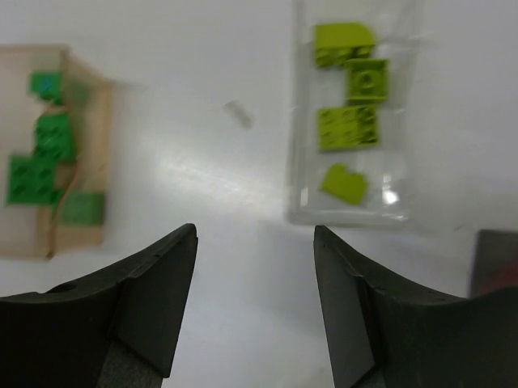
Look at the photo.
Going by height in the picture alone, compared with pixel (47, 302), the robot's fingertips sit higher.
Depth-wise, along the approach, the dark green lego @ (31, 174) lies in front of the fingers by 3.7 in.
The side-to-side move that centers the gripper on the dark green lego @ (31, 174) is 7.4 in to the left.
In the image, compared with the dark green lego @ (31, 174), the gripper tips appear lower.
